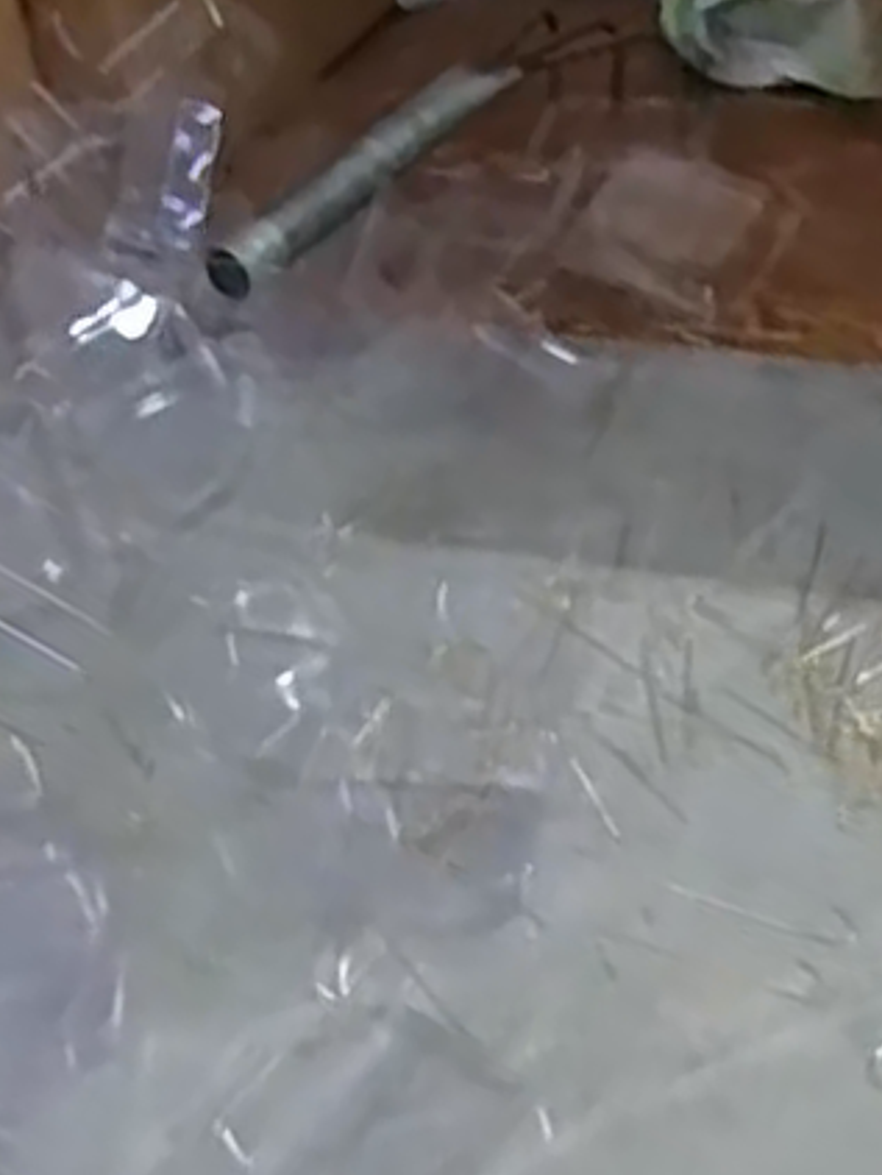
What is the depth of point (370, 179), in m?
0.70
